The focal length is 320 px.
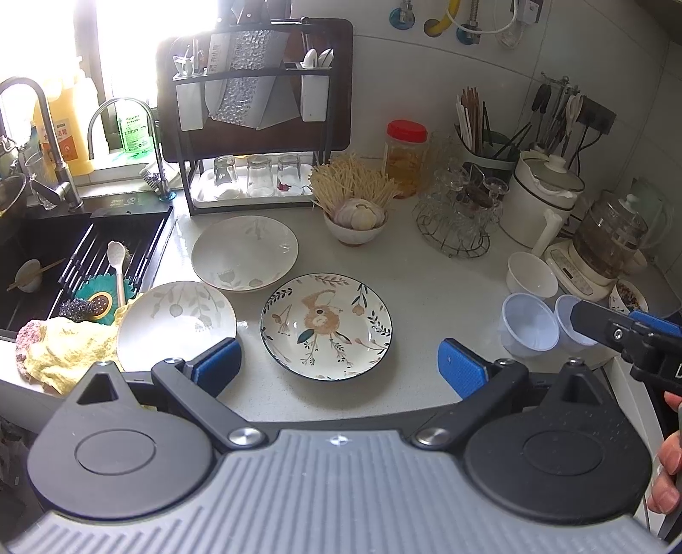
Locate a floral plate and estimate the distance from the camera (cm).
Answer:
[326, 325], 47.1 cm

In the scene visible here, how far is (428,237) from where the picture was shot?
649 mm

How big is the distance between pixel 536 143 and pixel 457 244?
0.399 m

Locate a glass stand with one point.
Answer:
(458,213)

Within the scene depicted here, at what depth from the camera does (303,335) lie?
17.88 inches

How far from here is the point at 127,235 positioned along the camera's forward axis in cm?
64.7

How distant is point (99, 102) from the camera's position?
0.621m

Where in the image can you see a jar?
[405, 158]

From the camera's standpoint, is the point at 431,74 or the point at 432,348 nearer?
the point at 432,348

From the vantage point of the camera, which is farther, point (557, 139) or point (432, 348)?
point (557, 139)

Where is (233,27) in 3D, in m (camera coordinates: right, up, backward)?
(-0.172, 0.389, -0.385)

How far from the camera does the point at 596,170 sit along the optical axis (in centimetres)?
84.4

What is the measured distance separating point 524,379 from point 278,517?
81 millimetres

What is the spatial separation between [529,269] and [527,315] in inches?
4.97

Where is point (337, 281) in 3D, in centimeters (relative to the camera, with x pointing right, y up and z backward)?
(-0.4, -2.0, -51.1)

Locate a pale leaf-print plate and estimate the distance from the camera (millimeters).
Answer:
(244, 252), 562 millimeters

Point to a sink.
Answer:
(47, 260)

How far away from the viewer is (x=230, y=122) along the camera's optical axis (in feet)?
1.716

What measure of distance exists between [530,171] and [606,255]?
0.258 meters

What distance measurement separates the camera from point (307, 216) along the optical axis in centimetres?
66.0

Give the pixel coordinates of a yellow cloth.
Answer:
(68, 345)

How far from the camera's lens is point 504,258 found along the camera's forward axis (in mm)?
638

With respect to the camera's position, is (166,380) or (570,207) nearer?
(166,380)
